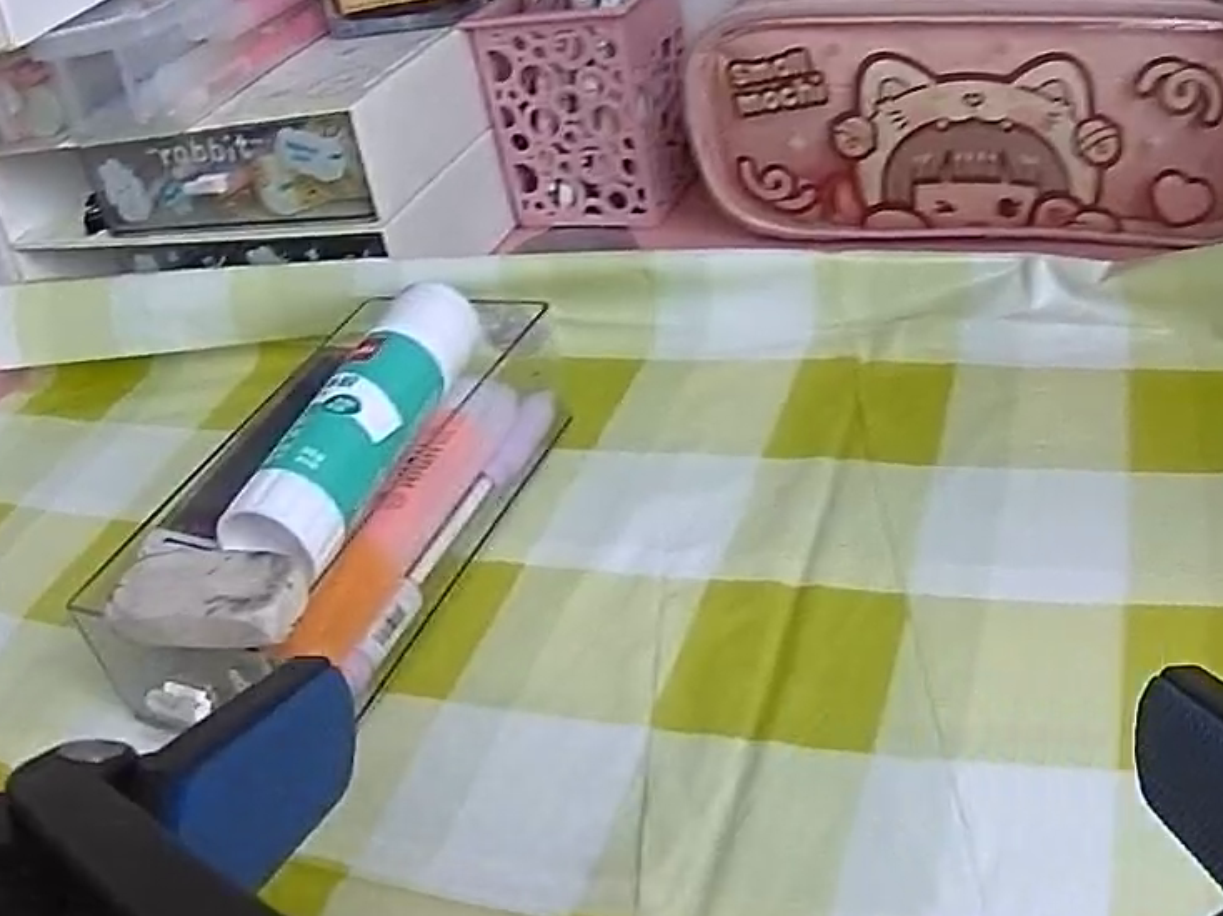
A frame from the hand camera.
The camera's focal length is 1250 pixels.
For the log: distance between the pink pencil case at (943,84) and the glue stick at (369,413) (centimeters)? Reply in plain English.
The straight-line distance between the pink pencil case at (943,84) and the glue stick at (369,413) is 23.8 centimeters.
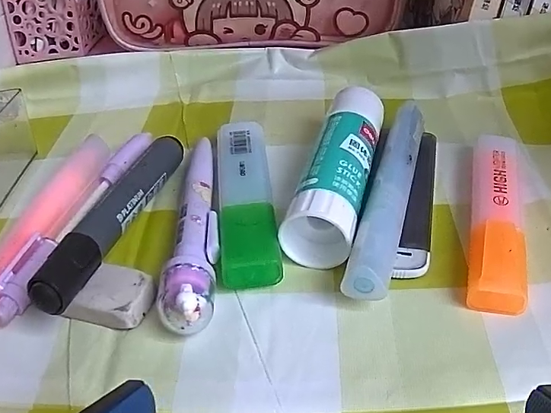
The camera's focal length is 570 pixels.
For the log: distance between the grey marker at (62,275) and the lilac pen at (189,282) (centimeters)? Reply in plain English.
The straight-line distance between the grey marker at (62,275) and the lilac pen at (189,282) is 4.8 centimeters.
